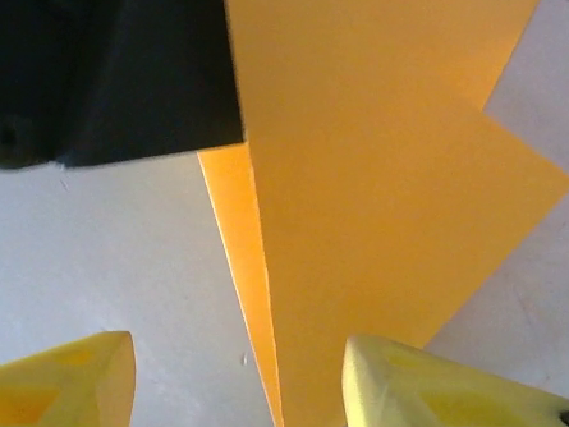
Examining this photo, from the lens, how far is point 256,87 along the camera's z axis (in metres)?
0.095

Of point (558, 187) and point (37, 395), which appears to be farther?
point (558, 187)

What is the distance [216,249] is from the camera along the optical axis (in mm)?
149

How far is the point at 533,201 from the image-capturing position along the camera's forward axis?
12.7 cm

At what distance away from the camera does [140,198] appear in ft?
0.508

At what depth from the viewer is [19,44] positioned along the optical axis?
72 millimetres

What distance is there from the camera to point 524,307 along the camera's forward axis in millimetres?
133

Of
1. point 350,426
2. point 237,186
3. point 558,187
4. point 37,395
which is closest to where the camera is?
point 37,395

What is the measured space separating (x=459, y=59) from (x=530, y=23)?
2.0cm

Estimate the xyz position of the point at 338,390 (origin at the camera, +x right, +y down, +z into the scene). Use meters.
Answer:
(0.013, 0.044, 0.130)

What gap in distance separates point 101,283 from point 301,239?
7.6 centimetres

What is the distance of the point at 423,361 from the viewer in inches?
3.29

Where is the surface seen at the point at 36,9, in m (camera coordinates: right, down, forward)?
(-0.039, -0.032, 0.072)

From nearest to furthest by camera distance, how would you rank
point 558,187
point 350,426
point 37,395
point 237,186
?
point 37,395 < point 350,426 < point 558,187 < point 237,186

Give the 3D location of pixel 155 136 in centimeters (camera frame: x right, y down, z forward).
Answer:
(-2.2, -1.3, 8.4)

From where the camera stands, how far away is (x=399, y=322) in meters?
0.128

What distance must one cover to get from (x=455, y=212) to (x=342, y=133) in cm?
3.6

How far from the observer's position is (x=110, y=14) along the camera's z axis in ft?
0.248

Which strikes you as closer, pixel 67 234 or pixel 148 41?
pixel 148 41

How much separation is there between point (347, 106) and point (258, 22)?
0.027 m

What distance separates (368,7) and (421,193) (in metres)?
0.061

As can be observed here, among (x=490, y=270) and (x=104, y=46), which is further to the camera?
(x=490, y=270)

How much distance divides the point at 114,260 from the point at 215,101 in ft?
0.276
